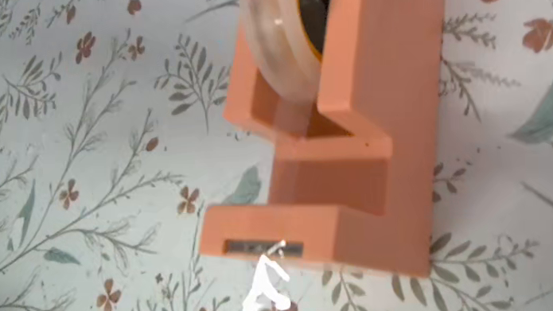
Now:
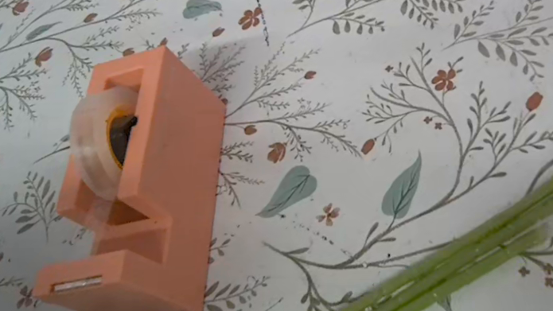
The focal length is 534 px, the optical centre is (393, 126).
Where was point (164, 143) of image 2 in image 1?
[379, 19]
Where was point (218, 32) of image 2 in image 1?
out of view
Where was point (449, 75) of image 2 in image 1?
out of view
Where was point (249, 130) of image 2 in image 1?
out of view
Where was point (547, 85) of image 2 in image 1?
out of view
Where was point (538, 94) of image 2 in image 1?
out of view
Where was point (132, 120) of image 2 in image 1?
out of view
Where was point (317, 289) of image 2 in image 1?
out of view
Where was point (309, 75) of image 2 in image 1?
out of view
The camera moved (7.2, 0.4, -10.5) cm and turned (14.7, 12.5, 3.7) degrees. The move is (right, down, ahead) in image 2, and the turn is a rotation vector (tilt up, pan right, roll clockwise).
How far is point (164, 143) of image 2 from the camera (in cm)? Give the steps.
In image 1: (379, 19)
Lens distortion: small, but non-square pixels can throw off triangulation
Depth ≈ 25.4 cm
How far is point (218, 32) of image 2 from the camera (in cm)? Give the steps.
In image 1: out of view, so can't triangulate
Depth ≈ 35.2 cm
